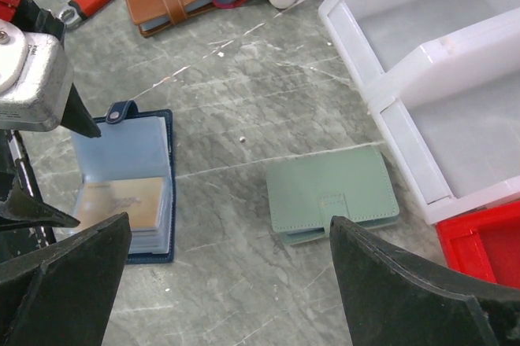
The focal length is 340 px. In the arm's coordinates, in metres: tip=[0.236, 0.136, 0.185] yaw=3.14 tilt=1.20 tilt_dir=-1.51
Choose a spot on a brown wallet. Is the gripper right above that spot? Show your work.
Brown wallet: at (159, 9)
Where the gripper would land: (268, 262)
Gap right in the picture ≈ -0.117 m
Gap up in the picture ≈ 0.286 m
Picture right, in the arm's axes = (cos(yaw), sin(yaw)) = (cos(3.14), sin(3.14)) = (-1.000, 0.002)
Picture up, in the arm's axes = (-sin(yaw), cos(yaw)) = (-0.002, -1.000)
Move = gap right × picture right + gap up × picture up = -0.117 × (-1.000, 0.002) + 0.286 × (-0.002, -1.000) = (0.116, -0.286) m
Goal = tip + move = (0.236, 0.136) + (0.116, -0.286) = (0.352, -0.150) m
Distance to move = √(0.116² + (-0.286)²) = 0.309 m
Lined up (within 0.02 m)? 0.309 ≥ 0.02, so no
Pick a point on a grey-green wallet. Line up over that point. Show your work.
Grey-green wallet: at (331, 184)
Where the gripper would land: (268, 262)
Gap right in the picture ≈ 0.059 m
Gap up in the picture ≈ 0.063 m
Picture right, in the arm's axes = (cos(yaw), sin(yaw)) = (cos(3.14), sin(3.14)) = (-1.000, 0.002)
Picture up, in the arm's axes = (-sin(yaw), cos(yaw)) = (-0.002, -1.000)
Move = gap right × picture right + gap up × picture up = 0.059 × (-1.000, 0.002) + 0.063 × (-0.002, -1.000) = (-0.059, -0.063) m
Goal = tip + move = (0.236, 0.136) + (-0.059, -0.063) = (0.177, 0.073) m
Distance to move = √((-0.059)² + (-0.063)²) = 0.086 m
Lined up already (within 0.02 m)? 0.086 ≥ 0.02, so no
